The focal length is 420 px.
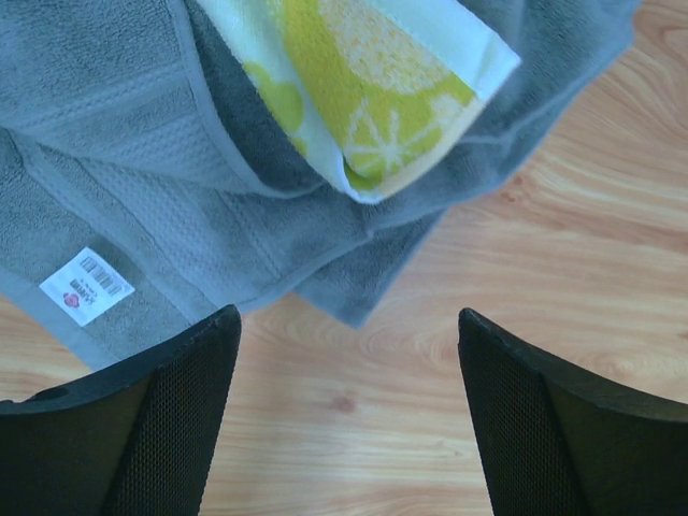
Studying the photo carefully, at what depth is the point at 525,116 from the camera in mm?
186

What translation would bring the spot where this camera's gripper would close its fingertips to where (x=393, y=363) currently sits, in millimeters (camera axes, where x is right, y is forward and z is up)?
(29, 122, -46)

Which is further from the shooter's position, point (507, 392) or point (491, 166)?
point (491, 166)

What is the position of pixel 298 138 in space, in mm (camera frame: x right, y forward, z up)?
(-22, 171, 50)

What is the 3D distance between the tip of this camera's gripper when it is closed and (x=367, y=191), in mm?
60

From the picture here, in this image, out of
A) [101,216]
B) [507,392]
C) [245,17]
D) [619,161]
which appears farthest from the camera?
[619,161]

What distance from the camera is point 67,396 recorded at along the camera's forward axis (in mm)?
72

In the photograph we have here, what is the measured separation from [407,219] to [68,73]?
0.494 ft

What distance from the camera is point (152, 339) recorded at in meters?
0.232

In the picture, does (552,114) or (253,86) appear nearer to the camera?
(253,86)

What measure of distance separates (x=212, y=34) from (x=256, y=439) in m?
0.233

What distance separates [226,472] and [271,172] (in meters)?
0.207

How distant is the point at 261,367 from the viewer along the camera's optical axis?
0.841 feet

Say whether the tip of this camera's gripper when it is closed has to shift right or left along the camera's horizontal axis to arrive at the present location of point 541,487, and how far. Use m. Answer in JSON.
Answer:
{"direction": "right", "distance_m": 0.039}

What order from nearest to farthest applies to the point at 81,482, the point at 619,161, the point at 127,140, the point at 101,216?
1. the point at 81,482
2. the point at 127,140
3. the point at 101,216
4. the point at 619,161

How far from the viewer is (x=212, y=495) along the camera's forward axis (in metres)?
0.283

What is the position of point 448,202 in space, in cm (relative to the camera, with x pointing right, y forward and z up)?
(4.8, 20.9, 2.9)

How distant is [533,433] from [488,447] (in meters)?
0.031

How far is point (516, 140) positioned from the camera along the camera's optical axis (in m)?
0.212

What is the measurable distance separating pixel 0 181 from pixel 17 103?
4.5cm

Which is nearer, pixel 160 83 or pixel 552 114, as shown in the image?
pixel 160 83

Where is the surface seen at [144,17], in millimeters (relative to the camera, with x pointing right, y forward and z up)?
(-80, 161, 94)

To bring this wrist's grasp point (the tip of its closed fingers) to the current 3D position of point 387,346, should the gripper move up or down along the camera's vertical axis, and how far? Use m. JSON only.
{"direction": "down", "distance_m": 0.034}

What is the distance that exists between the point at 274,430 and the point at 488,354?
202 millimetres

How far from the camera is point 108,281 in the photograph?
8.28 inches

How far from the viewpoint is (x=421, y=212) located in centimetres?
19.7

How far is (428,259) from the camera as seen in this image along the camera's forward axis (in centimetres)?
25.0
